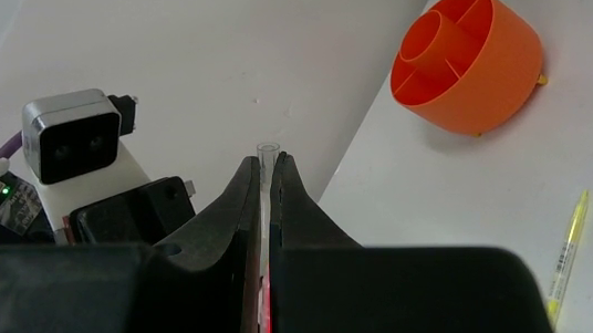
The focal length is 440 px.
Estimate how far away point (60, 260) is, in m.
0.033
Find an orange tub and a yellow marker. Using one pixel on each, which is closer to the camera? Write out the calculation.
Orange tub: pixel (468, 61), depth ~ 43.7 cm
Yellow marker: pixel (562, 273), depth ~ 34.0 cm
Compare the depths: 34.0 < 43.7
Closer: yellow marker
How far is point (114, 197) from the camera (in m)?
0.226
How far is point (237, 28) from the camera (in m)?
0.703
